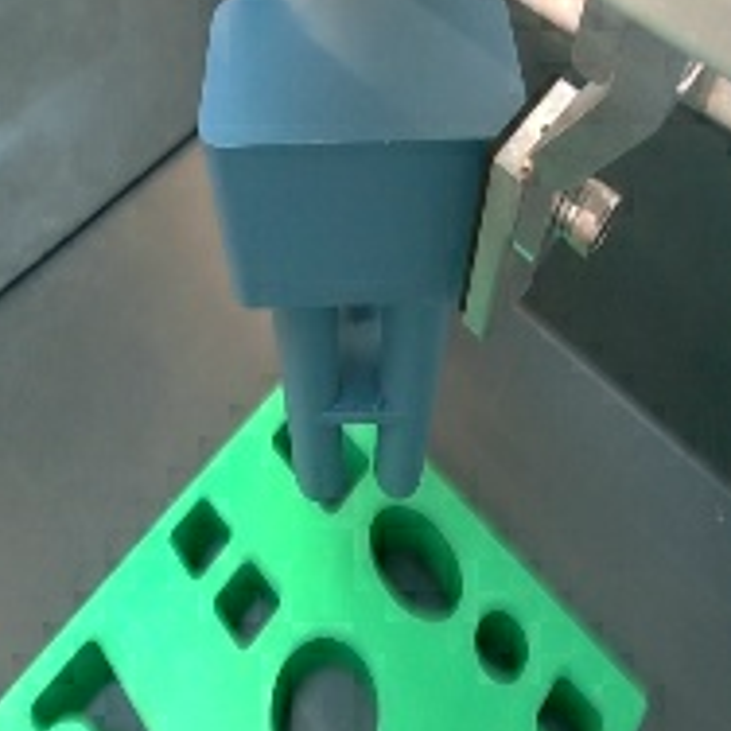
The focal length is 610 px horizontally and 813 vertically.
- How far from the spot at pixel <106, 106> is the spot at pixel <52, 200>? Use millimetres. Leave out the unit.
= 74
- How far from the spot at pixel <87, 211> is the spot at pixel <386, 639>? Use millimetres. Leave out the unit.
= 358
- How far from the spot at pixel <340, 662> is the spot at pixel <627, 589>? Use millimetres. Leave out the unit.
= 172
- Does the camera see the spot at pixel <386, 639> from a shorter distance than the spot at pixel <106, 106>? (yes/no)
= yes
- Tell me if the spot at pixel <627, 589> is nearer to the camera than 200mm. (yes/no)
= no
